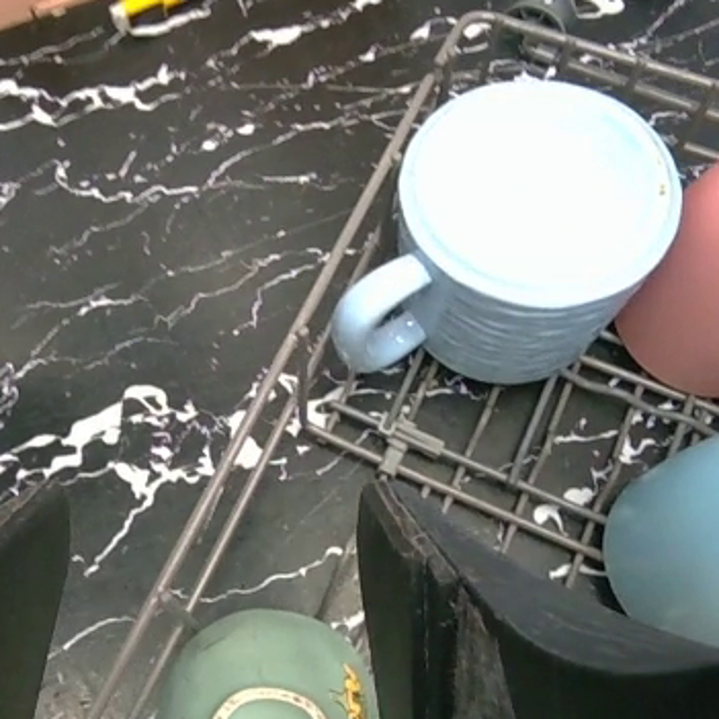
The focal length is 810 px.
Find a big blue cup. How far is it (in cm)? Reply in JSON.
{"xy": [535, 183], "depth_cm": 29.7}
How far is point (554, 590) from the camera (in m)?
0.091
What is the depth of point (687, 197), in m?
0.303
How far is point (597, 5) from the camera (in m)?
0.451
